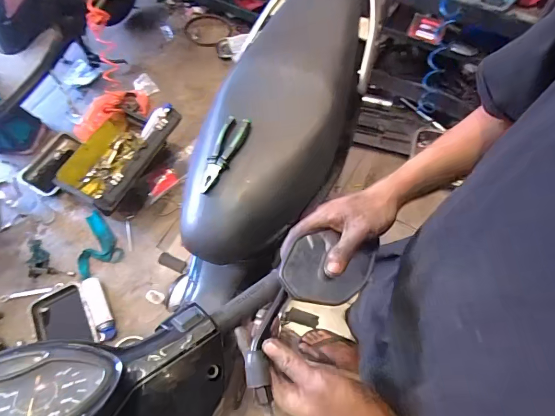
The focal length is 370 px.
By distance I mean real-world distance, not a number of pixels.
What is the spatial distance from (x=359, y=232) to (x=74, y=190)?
1.60m

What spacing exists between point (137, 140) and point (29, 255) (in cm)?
73.3

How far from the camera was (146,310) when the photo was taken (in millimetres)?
1455

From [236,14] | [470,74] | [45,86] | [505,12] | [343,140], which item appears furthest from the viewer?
[236,14]

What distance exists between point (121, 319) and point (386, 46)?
1.80 metres

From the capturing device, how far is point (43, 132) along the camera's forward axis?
2.02 metres

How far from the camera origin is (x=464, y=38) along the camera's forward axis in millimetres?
1413

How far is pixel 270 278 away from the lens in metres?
0.49

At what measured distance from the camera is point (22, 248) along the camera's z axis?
5.419 ft

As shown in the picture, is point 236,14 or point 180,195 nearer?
point 180,195

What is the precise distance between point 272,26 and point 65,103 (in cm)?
168.9

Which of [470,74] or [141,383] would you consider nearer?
[141,383]

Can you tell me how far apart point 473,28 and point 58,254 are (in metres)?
1.97

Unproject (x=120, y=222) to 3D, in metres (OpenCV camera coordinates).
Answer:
(-0.726, 0.066, 1.664)

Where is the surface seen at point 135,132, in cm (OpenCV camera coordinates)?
(-74.1, -39.2, 188.7)

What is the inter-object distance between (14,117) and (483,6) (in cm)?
215.7

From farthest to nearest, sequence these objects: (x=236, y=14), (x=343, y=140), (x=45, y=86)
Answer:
(x=236, y=14) > (x=45, y=86) > (x=343, y=140)

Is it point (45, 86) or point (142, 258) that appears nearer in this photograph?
point (142, 258)

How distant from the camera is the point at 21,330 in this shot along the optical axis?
1441 mm

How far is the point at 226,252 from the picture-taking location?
73.6cm

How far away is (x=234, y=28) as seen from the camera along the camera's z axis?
2.37m

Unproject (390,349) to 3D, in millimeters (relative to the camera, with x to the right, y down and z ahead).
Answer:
(134, 169, 443)

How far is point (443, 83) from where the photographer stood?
174.8 centimetres
